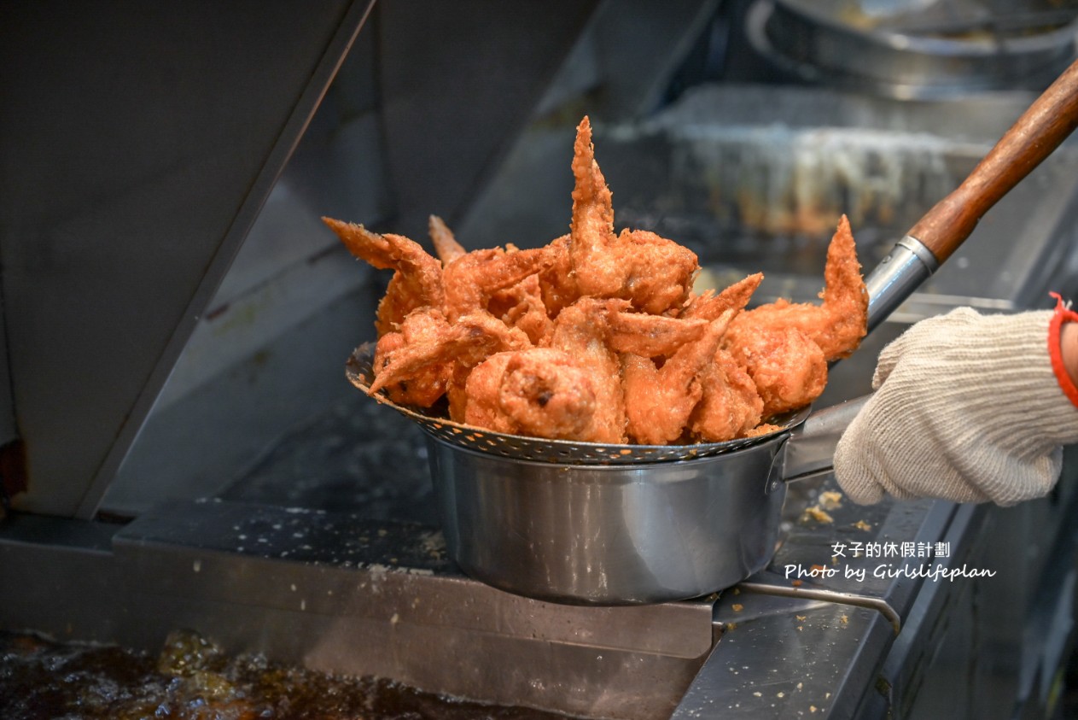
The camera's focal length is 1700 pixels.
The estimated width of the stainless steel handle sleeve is 3 cm.
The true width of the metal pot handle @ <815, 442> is 3 cm.
